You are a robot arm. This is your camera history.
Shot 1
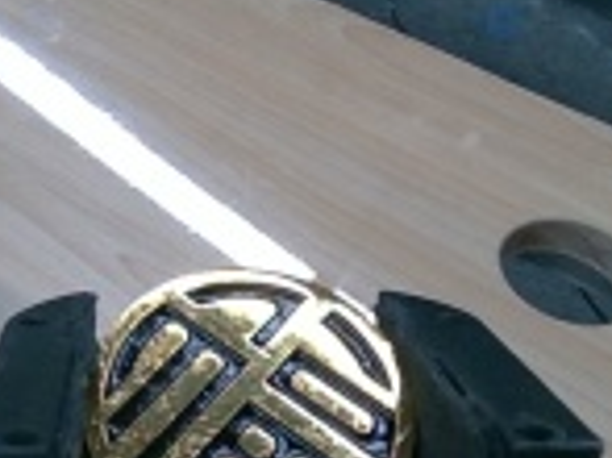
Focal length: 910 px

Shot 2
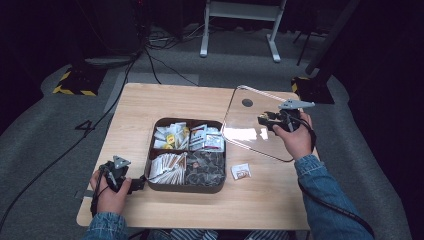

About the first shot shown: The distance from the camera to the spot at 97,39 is 40 cm.
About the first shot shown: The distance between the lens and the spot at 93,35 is 40 cm.
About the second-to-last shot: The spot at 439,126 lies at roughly 38 cm from the camera.
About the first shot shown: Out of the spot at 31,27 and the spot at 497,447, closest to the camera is the spot at 497,447.
